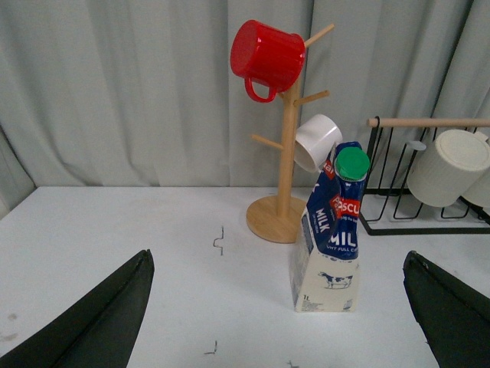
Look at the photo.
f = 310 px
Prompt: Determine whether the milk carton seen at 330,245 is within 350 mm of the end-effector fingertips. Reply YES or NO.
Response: YES

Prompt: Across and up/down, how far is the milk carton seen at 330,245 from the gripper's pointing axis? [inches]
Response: You'd move 3.0 in right and 5.1 in down.

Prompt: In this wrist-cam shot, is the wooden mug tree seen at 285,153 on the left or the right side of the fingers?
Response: Pretty sure it's right.

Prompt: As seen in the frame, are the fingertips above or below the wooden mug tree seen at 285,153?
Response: The fingertips appear below the wooden mug tree seen at 285,153 in the frame.

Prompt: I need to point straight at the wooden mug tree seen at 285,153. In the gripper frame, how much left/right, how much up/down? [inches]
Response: Go 2.0 in right and 4.5 in down.

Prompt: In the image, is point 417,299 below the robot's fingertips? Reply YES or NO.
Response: YES.

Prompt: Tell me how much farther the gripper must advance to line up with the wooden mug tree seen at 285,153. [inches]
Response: Roughly 13.6 in.

